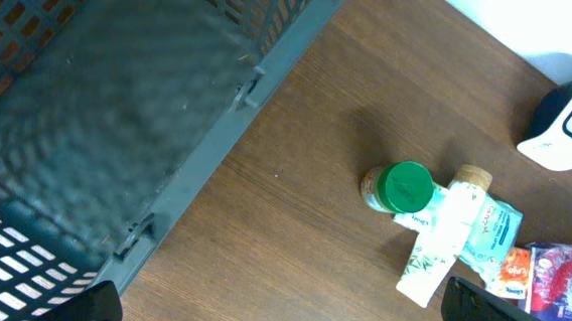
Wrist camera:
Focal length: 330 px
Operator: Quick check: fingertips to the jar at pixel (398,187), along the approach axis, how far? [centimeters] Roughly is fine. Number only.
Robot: 29
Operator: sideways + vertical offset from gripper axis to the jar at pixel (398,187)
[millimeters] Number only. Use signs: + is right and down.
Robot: (+141, +113)
